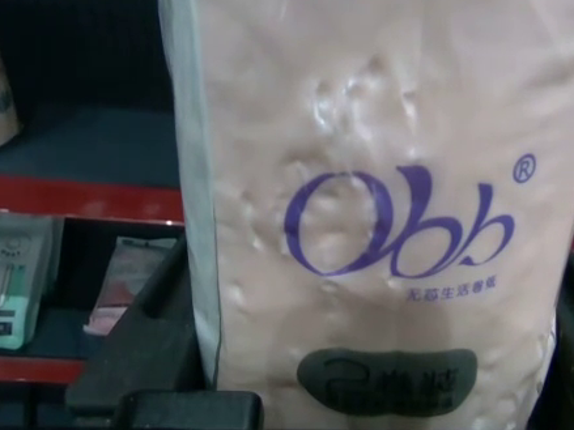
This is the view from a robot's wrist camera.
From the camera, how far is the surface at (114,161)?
0.477 metres.
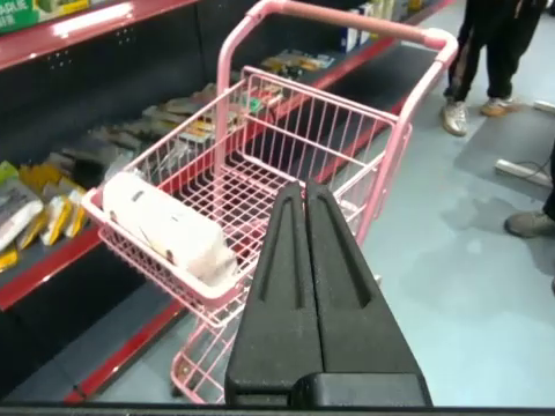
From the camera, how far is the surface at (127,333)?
1.102 metres.
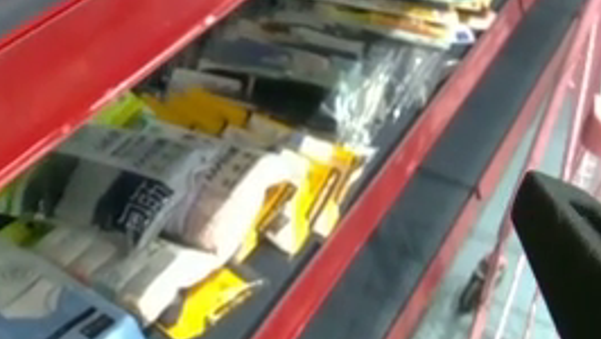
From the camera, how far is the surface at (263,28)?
1.004 metres.
